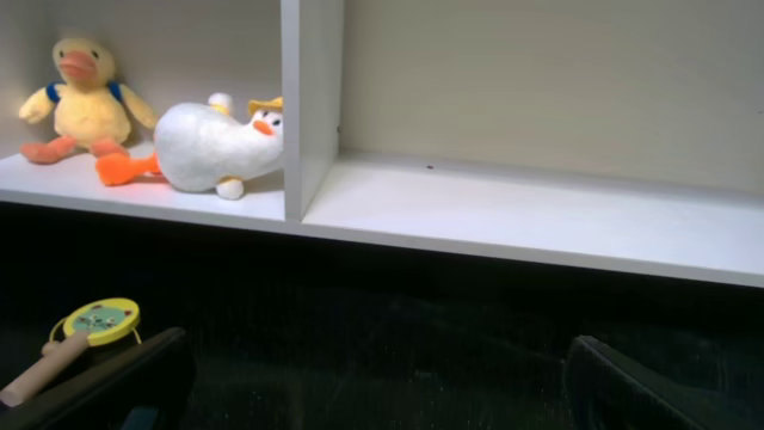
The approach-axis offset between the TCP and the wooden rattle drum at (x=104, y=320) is 123 mm.
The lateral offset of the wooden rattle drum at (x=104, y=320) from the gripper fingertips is 222 mm left.
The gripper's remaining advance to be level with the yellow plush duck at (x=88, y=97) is 299 mm.
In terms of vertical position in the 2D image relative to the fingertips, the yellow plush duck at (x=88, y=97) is further up.
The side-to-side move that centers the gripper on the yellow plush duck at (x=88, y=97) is 309 mm left.
